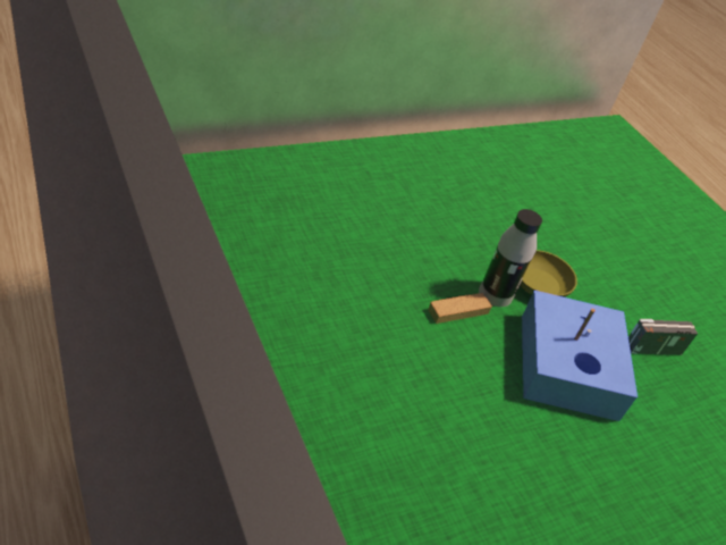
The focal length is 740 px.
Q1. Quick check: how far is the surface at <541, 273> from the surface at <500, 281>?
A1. 11.1 centimetres

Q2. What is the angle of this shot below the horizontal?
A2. 43°

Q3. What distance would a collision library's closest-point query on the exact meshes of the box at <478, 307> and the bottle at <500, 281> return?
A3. 0.6 centimetres

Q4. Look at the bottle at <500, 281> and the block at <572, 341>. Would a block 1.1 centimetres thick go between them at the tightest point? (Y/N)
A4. Y

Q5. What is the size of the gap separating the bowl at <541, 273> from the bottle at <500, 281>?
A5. 0.6 centimetres

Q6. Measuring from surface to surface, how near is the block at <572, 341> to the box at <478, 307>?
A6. 4.3 centimetres

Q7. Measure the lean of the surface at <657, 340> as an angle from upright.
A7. 0°

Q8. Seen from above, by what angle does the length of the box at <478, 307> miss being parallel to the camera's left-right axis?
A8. 22°

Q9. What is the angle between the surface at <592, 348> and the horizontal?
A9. 1°

